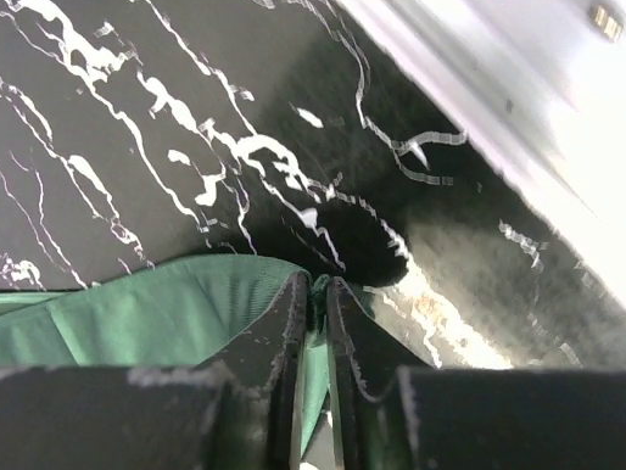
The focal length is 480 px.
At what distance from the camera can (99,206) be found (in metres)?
0.248

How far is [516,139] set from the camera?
145 millimetres

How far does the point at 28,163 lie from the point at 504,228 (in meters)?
0.248

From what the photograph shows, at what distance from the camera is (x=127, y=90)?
0.212 meters

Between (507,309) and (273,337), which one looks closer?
(273,337)

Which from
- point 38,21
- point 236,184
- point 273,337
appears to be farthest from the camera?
point 38,21

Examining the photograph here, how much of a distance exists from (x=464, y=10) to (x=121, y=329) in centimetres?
23.6

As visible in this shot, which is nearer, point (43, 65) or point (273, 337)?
point (273, 337)

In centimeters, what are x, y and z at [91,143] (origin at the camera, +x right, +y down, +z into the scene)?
(-10.9, -4.5, 23.4)

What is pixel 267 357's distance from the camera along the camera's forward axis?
3.56 inches

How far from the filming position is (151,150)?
0.217 m

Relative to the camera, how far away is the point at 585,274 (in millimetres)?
150

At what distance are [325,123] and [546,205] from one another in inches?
3.13

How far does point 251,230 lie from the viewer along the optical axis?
0.206 m

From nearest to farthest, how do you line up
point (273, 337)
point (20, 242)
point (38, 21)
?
point (273, 337) < point (38, 21) < point (20, 242)

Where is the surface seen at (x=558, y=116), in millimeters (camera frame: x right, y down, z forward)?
(73, -35, 139)

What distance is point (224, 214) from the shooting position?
0.210m

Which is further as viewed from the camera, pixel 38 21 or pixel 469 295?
pixel 38 21

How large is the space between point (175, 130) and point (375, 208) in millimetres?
95

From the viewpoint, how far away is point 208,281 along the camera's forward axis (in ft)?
0.755

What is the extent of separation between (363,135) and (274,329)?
0.087m

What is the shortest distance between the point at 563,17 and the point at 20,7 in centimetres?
23.5

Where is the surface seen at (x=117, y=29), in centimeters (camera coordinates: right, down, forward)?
(-8.4, -8.8, 20.2)
